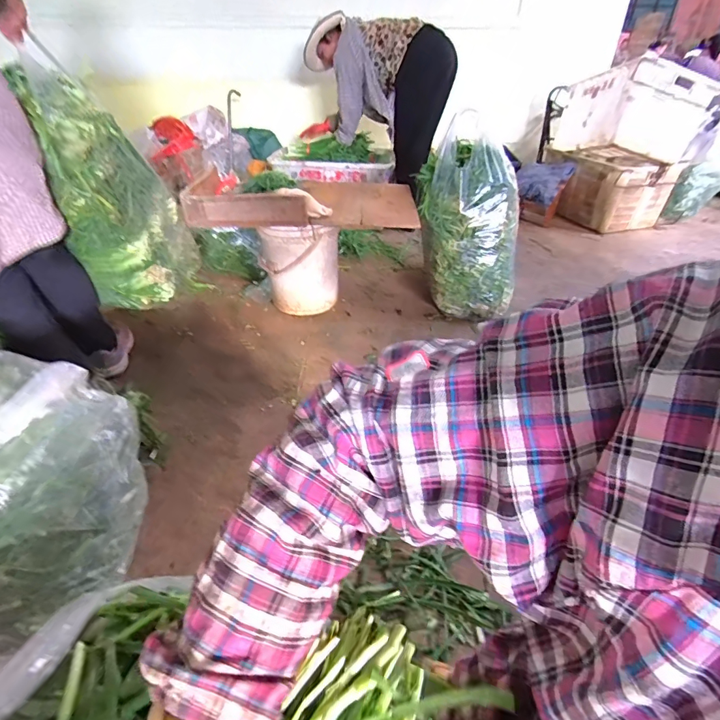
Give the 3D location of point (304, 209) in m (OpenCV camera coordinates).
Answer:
(-0.183, -0.499, 1.385)

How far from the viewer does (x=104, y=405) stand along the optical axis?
83.2 centimetres

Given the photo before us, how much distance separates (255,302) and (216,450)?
2.866ft

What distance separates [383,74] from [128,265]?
182.1cm

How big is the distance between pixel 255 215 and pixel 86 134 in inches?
19.55

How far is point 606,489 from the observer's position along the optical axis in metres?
0.171

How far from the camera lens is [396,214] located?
147.6 cm

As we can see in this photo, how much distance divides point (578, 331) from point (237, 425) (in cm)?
113.0

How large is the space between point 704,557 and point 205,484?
106.1cm

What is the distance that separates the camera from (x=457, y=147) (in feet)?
5.002

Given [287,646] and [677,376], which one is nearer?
[677,376]

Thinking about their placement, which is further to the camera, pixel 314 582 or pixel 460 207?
pixel 460 207

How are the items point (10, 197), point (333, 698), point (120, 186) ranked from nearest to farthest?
point (333, 698) → point (10, 197) → point (120, 186)

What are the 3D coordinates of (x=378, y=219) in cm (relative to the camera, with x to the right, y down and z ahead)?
(6.4, -48.3, 143.5)

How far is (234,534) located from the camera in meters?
0.259

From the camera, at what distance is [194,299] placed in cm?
183.8

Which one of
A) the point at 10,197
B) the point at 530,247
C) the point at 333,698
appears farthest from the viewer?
the point at 530,247

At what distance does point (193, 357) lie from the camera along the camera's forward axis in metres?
1.466

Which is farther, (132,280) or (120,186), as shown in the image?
(132,280)

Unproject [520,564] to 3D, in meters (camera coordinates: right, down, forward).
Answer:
(0.083, 0.106, 0.217)

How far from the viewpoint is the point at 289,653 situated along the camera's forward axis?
0.250 m

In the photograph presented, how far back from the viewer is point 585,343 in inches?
7.66

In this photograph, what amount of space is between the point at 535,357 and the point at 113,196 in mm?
1239
